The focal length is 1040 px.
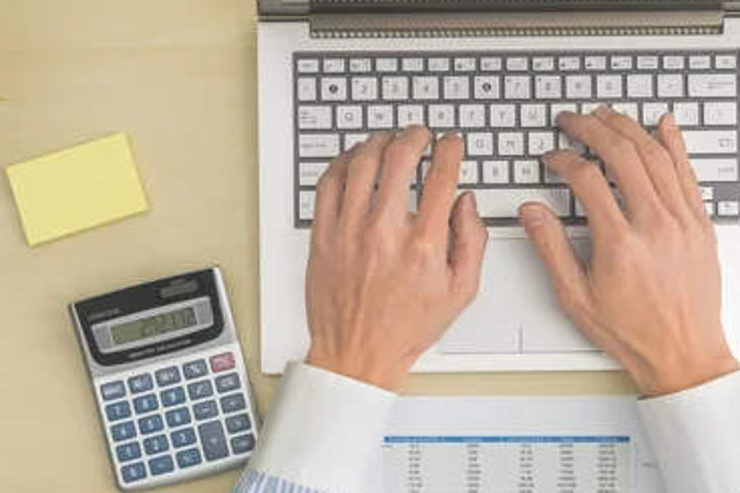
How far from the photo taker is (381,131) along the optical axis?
2.63 feet

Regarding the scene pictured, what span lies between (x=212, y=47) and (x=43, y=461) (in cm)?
36

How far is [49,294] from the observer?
0.81 m

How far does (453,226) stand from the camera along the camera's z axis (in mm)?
795

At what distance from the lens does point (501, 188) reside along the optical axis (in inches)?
31.9

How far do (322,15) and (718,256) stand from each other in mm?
356

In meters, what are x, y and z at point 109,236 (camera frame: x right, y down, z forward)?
(-0.21, -0.01, 0.82)

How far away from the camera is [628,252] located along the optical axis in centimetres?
78

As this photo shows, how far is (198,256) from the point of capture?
32.3 inches

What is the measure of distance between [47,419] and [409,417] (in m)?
0.29

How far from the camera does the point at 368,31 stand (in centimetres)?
80

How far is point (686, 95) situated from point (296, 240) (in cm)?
32

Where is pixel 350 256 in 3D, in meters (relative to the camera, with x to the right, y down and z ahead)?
(-0.01, 0.01, 0.77)

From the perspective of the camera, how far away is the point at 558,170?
0.79 metres

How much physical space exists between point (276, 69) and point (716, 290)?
0.38m

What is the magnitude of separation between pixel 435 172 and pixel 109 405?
1.01 ft

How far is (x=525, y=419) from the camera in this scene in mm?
816

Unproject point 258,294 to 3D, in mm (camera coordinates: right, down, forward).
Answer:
(-88, 38, 816)
